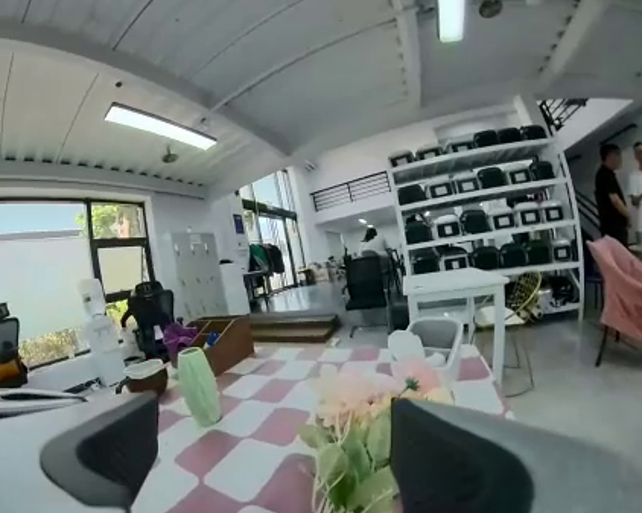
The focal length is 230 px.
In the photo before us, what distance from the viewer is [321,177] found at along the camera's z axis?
5.829 m

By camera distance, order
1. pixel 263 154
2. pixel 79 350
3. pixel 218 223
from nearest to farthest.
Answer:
pixel 79 350 → pixel 263 154 → pixel 218 223

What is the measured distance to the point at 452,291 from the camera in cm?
125.2

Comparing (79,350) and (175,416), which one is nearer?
(175,416)

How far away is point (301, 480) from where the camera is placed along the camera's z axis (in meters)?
0.178

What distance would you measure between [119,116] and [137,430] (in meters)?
2.345

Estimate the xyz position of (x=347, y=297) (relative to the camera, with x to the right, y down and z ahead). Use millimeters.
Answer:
(370, 552, 3124)

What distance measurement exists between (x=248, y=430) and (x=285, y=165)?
372.2 centimetres

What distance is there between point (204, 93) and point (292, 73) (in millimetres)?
893

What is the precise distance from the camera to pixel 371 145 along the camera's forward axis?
17.573 ft

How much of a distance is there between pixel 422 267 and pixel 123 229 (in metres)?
4.165

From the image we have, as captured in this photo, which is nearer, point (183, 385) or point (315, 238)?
point (183, 385)

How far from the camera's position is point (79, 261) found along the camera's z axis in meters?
2.064

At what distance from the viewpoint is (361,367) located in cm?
44.0

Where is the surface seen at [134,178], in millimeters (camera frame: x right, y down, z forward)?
(-2733, -1282, 2719)

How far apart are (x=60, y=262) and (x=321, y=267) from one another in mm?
5316

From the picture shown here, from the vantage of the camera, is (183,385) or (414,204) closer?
(183,385)

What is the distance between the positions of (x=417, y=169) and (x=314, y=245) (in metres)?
3.596

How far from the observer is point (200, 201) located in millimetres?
3928

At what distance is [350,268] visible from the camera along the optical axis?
3.069m

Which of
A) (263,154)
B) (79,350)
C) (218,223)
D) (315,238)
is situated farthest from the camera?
(315,238)

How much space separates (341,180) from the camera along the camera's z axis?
5716 millimetres

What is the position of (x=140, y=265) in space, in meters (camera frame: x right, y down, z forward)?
(-2.811, 0.079, 2.922)
